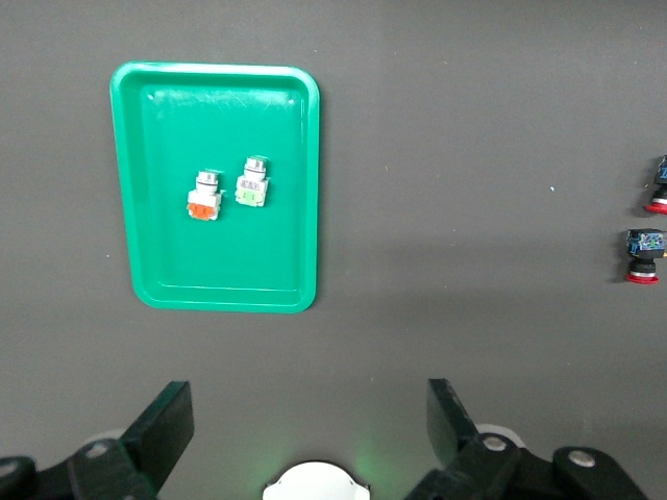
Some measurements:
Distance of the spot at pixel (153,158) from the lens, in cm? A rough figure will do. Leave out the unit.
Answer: 55
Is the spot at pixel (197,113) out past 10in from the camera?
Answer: Yes
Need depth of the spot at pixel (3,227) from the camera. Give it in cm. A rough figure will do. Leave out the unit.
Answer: 58
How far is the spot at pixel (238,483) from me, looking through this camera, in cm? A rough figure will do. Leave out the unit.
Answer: 72
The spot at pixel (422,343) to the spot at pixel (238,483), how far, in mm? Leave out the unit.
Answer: 425
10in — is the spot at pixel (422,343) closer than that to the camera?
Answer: No
